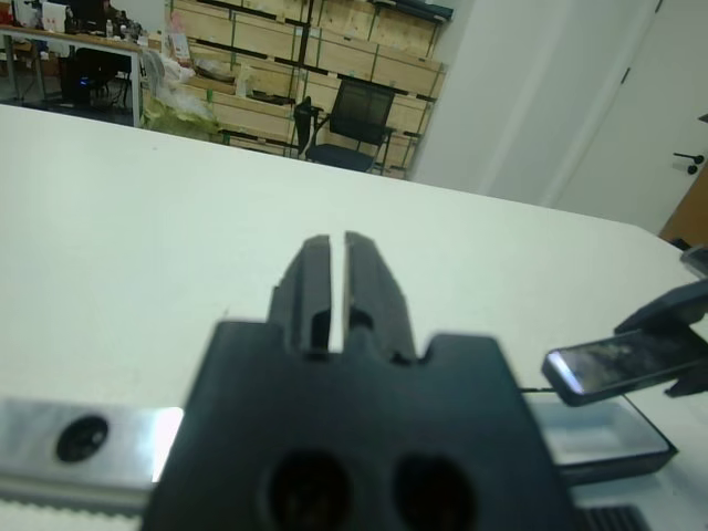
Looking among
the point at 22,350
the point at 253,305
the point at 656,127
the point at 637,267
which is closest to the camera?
the point at 22,350

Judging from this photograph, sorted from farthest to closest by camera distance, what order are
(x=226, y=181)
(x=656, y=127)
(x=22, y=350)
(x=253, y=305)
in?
(x=656, y=127) → (x=226, y=181) → (x=253, y=305) → (x=22, y=350)

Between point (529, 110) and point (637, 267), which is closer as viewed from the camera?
point (637, 267)

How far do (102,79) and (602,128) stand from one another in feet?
13.893

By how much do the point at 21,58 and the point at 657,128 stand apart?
5.098m

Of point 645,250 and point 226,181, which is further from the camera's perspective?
point 645,250

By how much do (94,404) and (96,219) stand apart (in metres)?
0.209

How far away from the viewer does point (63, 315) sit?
19.8 centimetres

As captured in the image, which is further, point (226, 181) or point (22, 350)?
point (226, 181)

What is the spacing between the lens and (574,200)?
2649 mm

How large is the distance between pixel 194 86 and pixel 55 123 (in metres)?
2.120

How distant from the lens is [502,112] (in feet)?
8.089

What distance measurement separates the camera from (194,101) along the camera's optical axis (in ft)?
7.003

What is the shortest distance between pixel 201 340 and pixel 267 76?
2851mm

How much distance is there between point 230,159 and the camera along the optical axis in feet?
1.814

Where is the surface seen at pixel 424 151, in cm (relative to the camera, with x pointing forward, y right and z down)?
(260.9, 71.7, -93.0)

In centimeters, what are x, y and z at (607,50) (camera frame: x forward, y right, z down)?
(226.6, 195.7, -155.5)

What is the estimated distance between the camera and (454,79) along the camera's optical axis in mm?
2377

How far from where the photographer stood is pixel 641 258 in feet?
1.900

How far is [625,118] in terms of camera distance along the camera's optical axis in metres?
2.318

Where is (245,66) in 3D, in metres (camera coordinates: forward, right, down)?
(2.499, -0.686, -1.538)

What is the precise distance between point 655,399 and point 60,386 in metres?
0.402

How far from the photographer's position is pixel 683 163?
1940 millimetres
